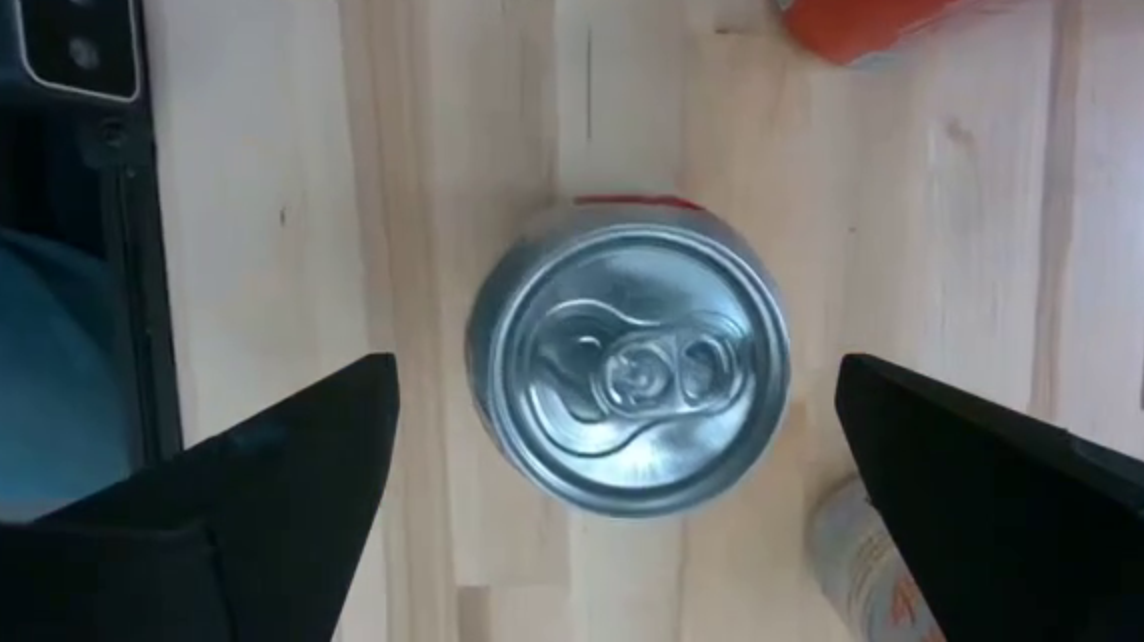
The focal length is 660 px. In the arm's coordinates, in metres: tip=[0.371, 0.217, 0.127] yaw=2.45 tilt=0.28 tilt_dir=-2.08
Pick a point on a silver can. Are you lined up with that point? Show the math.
Silver can: pixel (629, 345)
Where the gripper would land: (637, 377)
Gap right in the picture ≈ -0.001 m
Gap up in the picture ≈ 0.006 m
Picture right, in the arm's axes = (cos(yaw), sin(yaw)) = (cos(2.45), sin(2.45)) = (-0.770, 0.638)
Picture up, in the arm's axes = (-sin(yaw), cos(yaw)) = (-0.638, -0.770)
Move = gap right × picture right + gap up × picture up = -0.001 × (-0.770, 0.638) + 0.006 × (-0.638, -0.770) = (-0.003, -0.005) m
Goal = tip + move = (0.371, 0.217) + (-0.003, -0.005) = (0.368, 0.212) m
Length of the move = √((-0.003)² + (-0.005)²) = 0.006 m
Lined up (within 0.02 m)? 0.006 < 0.02, so yes
